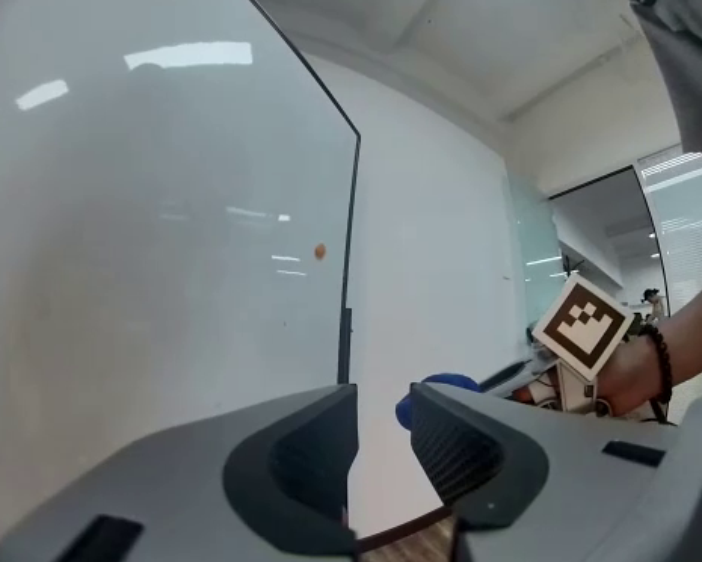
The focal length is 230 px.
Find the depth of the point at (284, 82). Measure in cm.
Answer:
Roughly 41.6 centimeters.
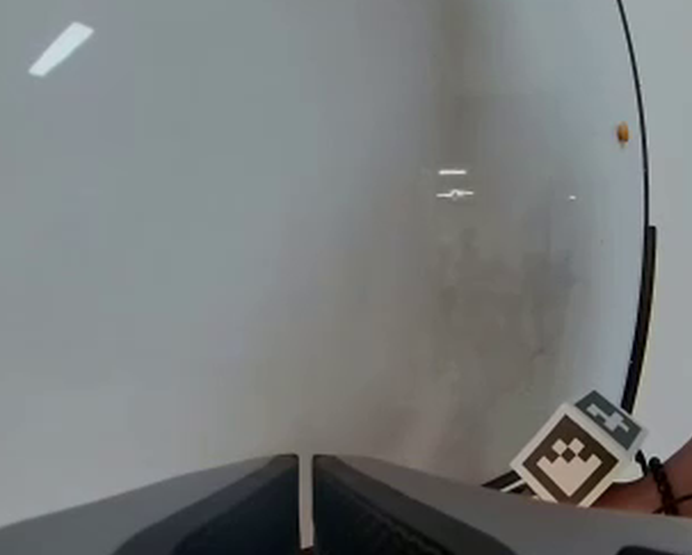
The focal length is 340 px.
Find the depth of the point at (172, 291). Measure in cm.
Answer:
Roughly 16.9 centimeters.
